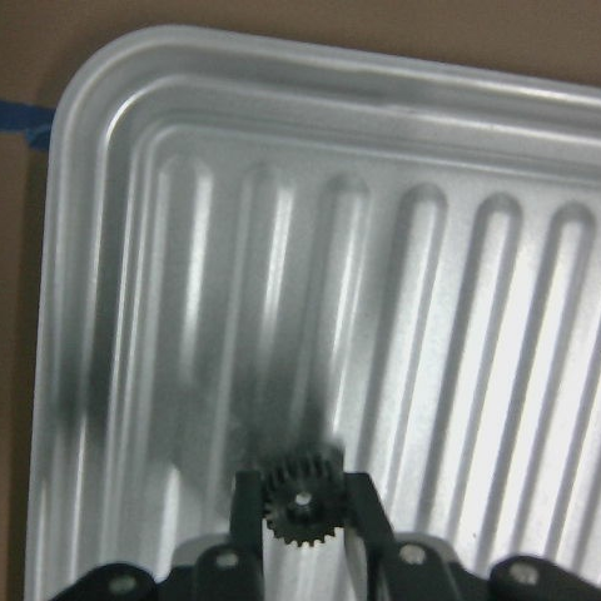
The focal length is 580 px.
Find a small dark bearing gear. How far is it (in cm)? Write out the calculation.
Pixel: (304, 495)
Endpoints: (301, 453), (307, 543)
Span in the image = sqrt((307 - 301)**2 + (543 - 453)**2) = 90 px
Actual span ~ 2.2 cm
Distance from the camera = focal length * actual span / span in the image = 580 * 2.2 / 90 = 14.2 cm
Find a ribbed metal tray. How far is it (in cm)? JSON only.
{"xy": [388, 256], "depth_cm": 14.9}
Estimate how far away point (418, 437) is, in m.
0.159
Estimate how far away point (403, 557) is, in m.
0.112
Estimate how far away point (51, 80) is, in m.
0.137
